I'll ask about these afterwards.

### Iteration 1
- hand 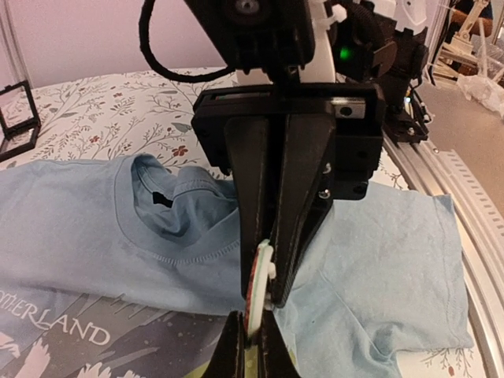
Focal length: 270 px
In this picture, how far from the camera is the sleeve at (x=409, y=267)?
195 mm
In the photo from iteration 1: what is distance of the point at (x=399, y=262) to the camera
199 mm

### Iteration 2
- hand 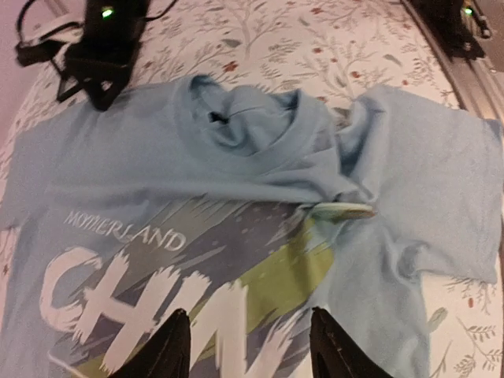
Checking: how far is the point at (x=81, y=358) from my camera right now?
182 mm
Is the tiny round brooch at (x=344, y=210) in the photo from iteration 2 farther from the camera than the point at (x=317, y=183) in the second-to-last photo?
yes
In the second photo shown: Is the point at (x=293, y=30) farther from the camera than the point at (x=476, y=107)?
yes
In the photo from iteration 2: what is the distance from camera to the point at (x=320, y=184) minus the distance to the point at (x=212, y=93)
-75 mm
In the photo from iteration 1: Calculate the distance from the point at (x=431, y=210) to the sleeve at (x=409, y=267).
82 mm
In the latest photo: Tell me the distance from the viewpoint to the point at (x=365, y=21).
294 mm
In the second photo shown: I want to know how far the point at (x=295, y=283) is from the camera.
179 mm
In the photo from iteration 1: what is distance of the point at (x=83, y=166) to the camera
260 mm
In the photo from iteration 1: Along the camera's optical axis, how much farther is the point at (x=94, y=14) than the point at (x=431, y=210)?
178 mm
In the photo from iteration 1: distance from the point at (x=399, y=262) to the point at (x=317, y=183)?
153 mm
